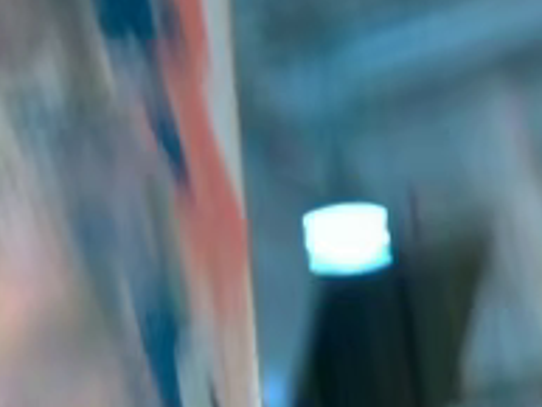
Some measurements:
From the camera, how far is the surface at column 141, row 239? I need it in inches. 33 in.
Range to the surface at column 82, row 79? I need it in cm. 83 cm.
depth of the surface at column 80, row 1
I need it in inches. 33 in.
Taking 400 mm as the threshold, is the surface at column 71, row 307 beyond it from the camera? Yep.
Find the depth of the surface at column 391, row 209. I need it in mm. 1012 mm.
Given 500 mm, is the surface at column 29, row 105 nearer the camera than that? Nope.
